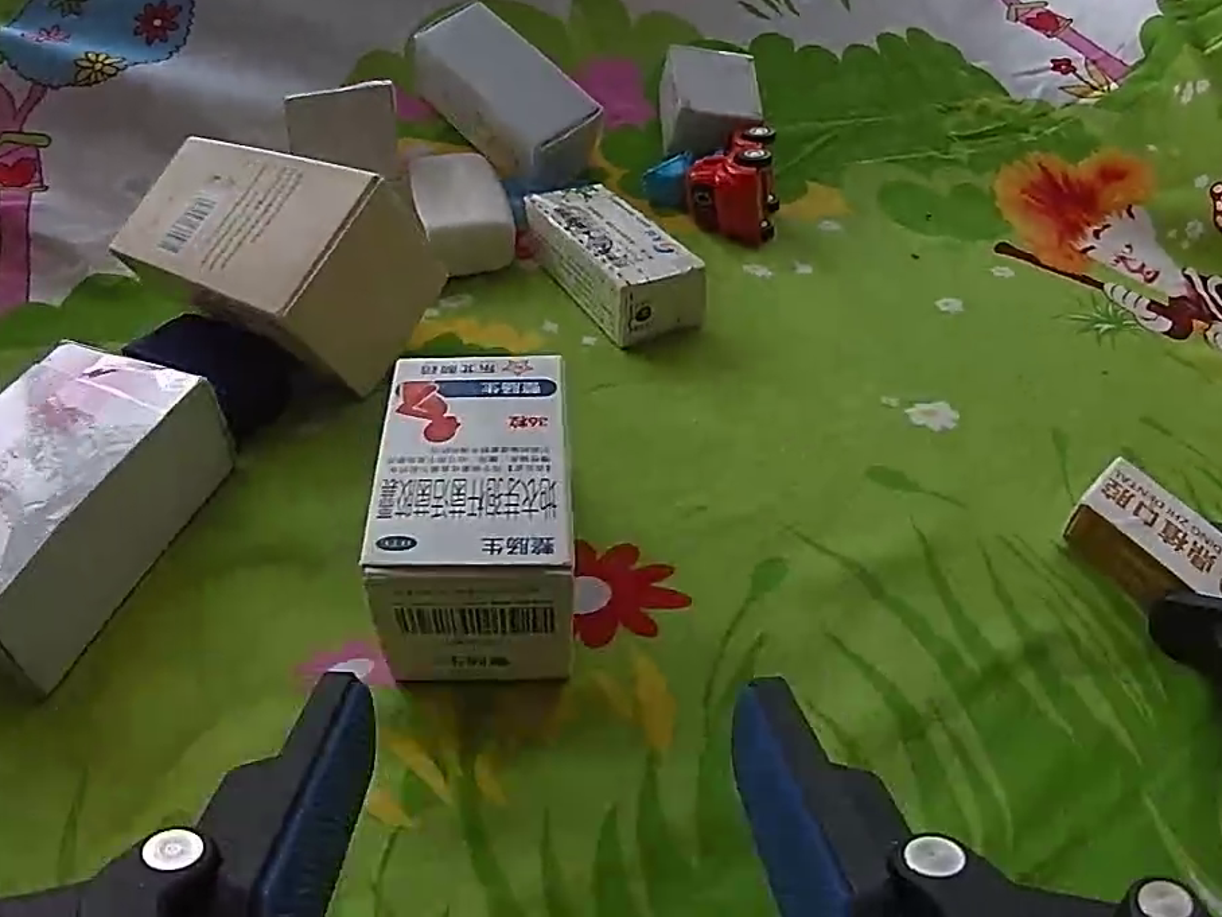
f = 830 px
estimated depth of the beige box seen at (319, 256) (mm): 211
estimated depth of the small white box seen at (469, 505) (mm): 152
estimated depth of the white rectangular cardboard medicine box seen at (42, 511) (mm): 171
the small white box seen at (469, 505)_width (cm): 3.8
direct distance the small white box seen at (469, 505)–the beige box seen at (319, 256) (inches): 3.9
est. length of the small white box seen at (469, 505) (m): 0.067
